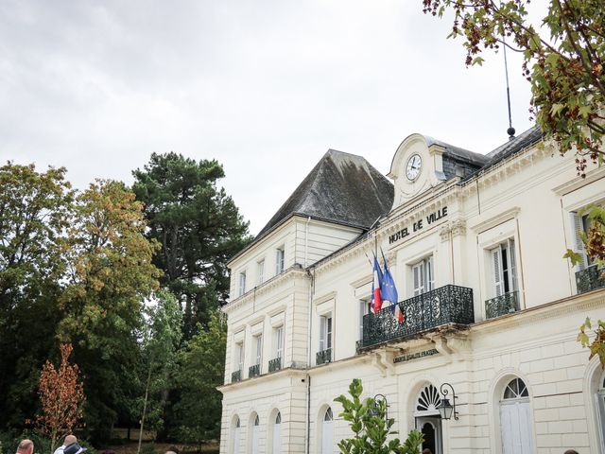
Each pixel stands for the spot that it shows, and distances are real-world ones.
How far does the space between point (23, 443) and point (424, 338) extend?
9659 mm

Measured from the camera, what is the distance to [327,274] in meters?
22.2

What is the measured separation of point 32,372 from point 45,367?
6.14 metres

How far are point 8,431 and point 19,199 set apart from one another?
36.0 feet

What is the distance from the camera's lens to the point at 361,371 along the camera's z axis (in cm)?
1883

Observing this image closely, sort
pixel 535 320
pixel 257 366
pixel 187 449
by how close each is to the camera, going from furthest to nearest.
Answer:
1. pixel 187 449
2. pixel 257 366
3. pixel 535 320

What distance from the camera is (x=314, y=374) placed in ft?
70.9

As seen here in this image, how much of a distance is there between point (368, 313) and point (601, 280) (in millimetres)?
8177

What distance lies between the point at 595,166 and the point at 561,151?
6.52 meters

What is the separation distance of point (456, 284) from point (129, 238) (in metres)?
20.9

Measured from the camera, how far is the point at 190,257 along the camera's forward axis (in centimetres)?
4578

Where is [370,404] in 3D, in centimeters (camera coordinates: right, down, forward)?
(94, 248, 897)

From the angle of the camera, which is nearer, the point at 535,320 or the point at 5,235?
the point at 535,320

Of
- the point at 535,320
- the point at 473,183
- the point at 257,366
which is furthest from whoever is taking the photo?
the point at 257,366

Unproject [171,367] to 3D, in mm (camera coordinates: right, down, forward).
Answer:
(-7319, 7847, 35875)

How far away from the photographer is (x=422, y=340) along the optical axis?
15695 millimetres

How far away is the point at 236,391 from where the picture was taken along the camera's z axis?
26.6 m

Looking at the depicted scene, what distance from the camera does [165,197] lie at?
44.8 meters

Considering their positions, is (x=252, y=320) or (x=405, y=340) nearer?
(x=405, y=340)

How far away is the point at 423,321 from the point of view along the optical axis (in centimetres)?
1559

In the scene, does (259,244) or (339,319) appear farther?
(259,244)

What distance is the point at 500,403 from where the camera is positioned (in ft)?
45.3

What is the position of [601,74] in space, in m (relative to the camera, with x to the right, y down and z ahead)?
(2.92, -1.49, 6.27)
